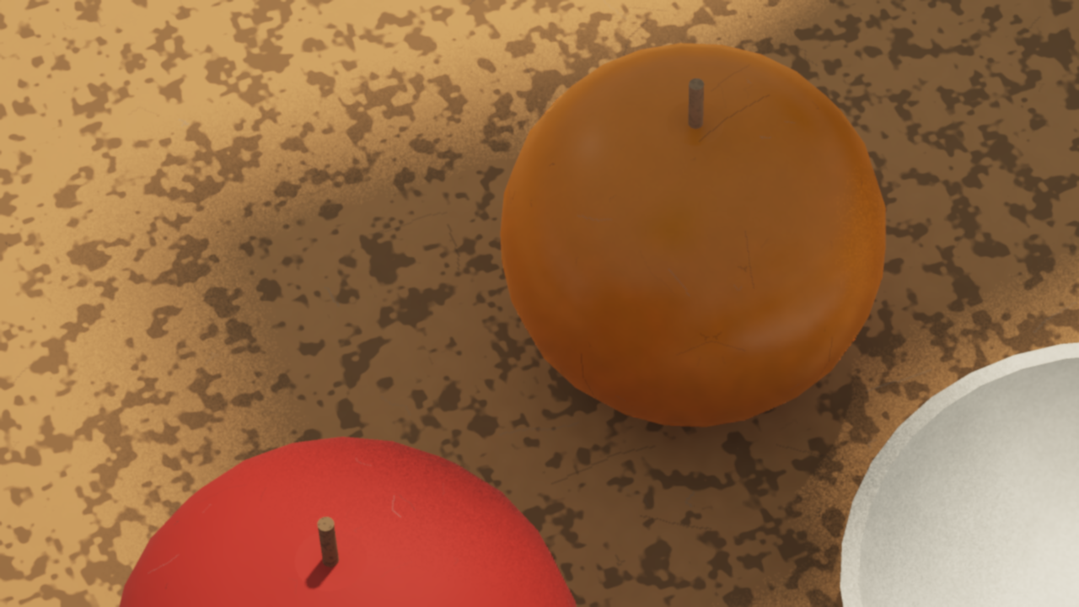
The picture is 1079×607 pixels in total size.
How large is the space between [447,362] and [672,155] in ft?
0.241

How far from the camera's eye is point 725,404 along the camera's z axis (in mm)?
562

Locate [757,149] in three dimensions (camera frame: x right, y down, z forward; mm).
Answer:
(36, -26, 551)

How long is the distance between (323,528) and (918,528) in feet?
0.398

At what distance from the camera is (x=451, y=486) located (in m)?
0.511

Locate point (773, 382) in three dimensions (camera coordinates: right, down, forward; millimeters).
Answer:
(40, 13, 560)

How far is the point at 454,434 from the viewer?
0.592 metres

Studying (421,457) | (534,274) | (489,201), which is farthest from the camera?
(489,201)

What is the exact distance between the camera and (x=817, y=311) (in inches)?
21.83

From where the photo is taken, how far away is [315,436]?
0.592 meters

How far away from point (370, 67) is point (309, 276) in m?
0.051

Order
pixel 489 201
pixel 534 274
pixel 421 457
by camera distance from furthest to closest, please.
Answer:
1. pixel 489 201
2. pixel 534 274
3. pixel 421 457

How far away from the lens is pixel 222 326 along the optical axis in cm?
60.7

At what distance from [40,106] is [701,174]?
154 millimetres

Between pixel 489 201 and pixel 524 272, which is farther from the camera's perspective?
pixel 489 201

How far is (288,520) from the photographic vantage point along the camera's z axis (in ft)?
1.643

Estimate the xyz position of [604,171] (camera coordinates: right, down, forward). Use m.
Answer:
(0.011, -0.022, 0.552)

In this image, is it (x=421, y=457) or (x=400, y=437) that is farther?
(x=400, y=437)

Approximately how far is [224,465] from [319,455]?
79mm

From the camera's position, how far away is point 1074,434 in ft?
1.875

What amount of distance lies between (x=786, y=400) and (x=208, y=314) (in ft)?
0.365

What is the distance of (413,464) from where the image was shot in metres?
0.513
